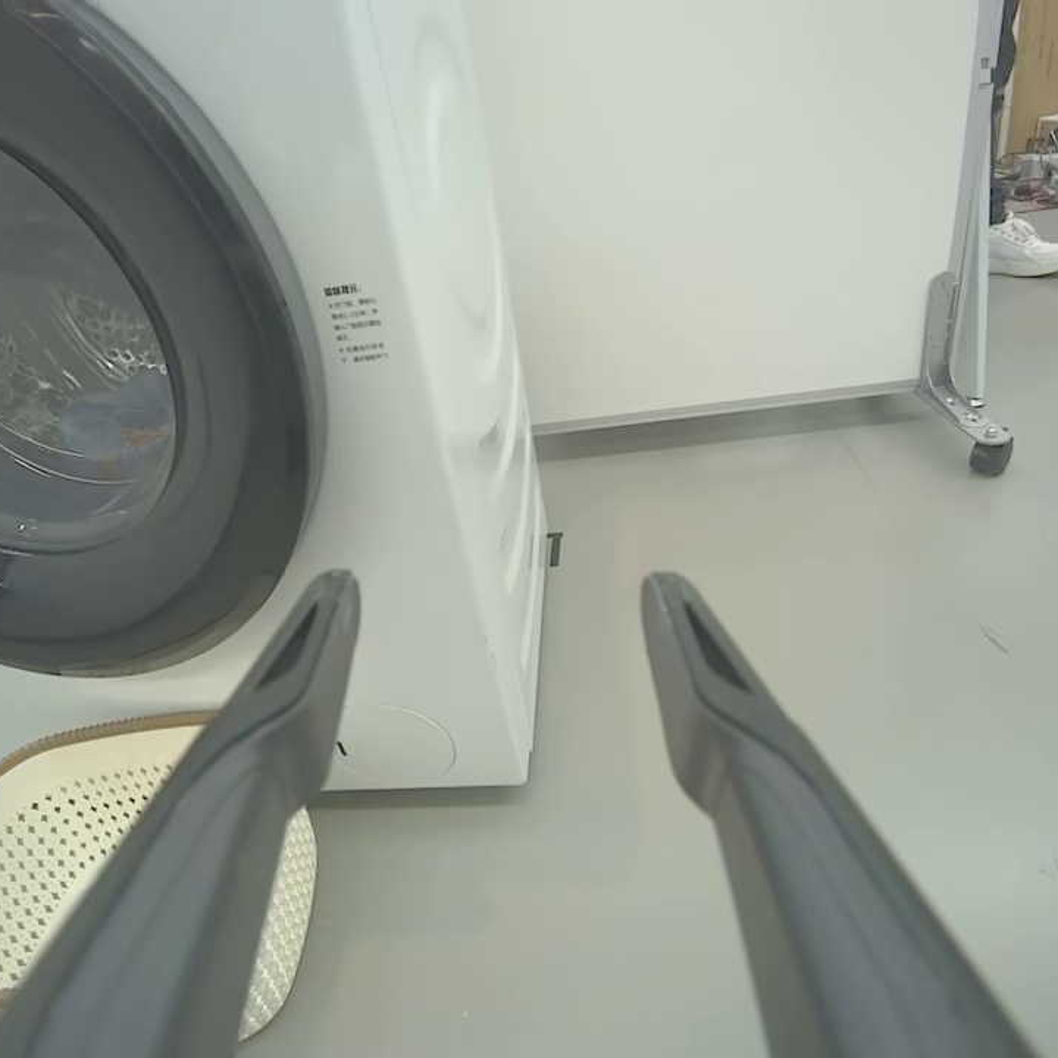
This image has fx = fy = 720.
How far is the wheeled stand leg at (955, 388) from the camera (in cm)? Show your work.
Physical size ≈ 26.1 cm
Edges: (927, 304), (986, 475)
Size in pixels = sqrt((986 - 927)^2 + (475 - 304)^2) = 181 px
Depth = focal length * physical size / size in pixels = 720 * 26.1 / 181 = 103.8 cm
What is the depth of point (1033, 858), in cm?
53.6
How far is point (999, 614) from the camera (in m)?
0.754
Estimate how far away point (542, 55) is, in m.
0.886
